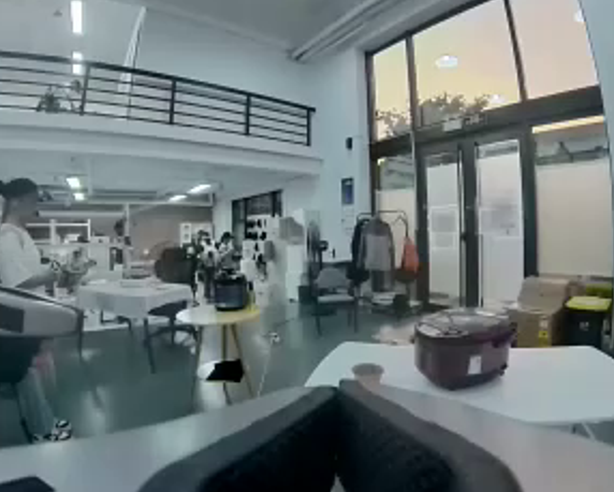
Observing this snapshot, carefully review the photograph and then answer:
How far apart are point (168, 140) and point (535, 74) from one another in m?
4.80

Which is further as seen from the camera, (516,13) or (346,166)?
(346,166)

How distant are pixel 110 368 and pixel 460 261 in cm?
413.2

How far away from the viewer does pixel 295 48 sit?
544.5cm

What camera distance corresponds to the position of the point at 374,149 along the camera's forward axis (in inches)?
196.61

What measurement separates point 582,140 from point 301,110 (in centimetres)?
453.2

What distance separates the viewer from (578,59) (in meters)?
2.48

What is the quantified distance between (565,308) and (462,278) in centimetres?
152.5

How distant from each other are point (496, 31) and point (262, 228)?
5.39 m

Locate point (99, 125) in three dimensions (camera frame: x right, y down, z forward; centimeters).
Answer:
(-267.1, -147.6, 367.2)

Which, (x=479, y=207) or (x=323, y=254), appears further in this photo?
(x=323, y=254)

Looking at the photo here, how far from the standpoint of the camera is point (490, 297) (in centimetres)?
362.2

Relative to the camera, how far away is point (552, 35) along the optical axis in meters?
2.66

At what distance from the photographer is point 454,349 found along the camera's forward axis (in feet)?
2.99

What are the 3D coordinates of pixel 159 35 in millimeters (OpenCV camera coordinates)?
(-2308, -3129, 4203)

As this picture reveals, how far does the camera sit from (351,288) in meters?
4.38

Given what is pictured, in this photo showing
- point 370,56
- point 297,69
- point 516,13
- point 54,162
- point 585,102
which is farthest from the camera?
point 297,69

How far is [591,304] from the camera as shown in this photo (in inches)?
90.67

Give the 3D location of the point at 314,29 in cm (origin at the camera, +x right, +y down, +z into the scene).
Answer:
(6.3, -389.6, 513.7)

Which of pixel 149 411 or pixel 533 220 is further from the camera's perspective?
pixel 533 220

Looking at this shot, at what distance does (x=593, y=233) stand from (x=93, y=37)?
6.96 meters

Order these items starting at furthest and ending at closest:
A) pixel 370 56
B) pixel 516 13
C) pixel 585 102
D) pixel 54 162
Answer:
1. pixel 370 56
2. pixel 54 162
3. pixel 516 13
4. pixel 585 102

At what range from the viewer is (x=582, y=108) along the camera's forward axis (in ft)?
8.29
